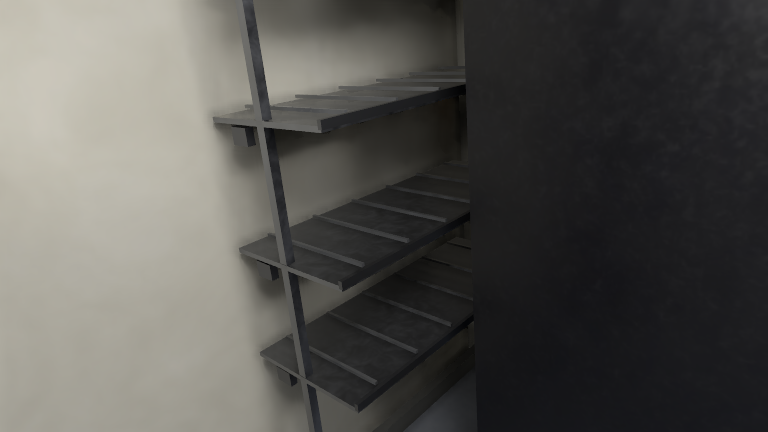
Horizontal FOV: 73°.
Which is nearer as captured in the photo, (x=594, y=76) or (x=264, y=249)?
(x=594, y=76)

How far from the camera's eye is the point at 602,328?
156.0 centimetres

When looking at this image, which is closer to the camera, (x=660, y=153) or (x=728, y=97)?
(x=728, y=97)

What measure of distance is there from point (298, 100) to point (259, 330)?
909 millimetres

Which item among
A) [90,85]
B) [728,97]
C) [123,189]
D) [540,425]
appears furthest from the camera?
[540,425]

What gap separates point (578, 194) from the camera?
147.8 centimetres

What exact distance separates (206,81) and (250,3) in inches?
14.42

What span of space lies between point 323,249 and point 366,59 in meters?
0.902

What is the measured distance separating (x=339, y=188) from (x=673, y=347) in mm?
1372

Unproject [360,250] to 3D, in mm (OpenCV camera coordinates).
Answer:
(-81, 118, 1796)

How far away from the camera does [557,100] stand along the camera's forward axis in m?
1.434

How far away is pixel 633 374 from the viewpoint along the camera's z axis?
153.8cm

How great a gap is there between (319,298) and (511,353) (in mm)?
865

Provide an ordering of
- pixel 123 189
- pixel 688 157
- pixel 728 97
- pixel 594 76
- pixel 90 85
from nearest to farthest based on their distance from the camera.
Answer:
pixel 728 97 < pixel 688 157 < pixel 594 76 < pixel 90 85 < pixel 123 189

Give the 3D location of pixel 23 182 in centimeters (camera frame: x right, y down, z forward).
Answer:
(-96.3, -8.9, 139.7)

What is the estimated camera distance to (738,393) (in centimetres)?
135.3

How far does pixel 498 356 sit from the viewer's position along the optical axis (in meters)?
1.876

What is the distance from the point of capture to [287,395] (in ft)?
7.351

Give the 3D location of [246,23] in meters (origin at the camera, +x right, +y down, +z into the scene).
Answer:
(-0.387, -0.542, 1.474)

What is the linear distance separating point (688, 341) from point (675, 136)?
0.555 m

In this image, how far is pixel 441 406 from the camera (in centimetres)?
292.6

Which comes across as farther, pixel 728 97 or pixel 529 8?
pixel 529 8

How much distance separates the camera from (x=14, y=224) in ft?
4.588
